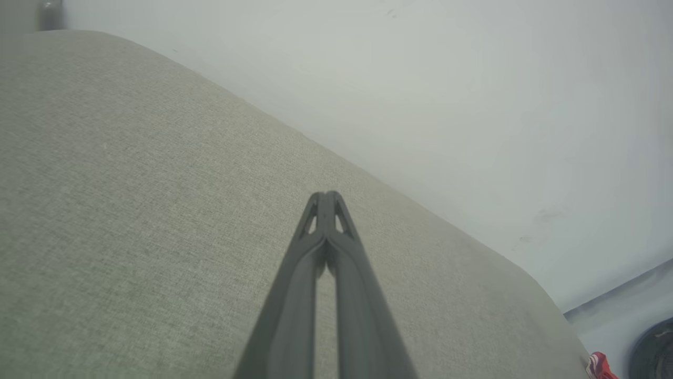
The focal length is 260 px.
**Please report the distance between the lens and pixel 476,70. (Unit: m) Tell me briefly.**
Approximately 0.570m.

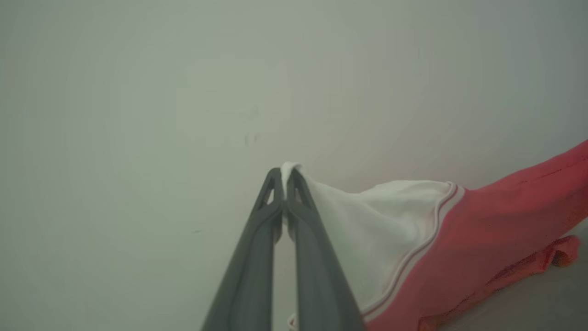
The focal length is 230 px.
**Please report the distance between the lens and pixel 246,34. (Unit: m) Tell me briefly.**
Approximately 0.266m.

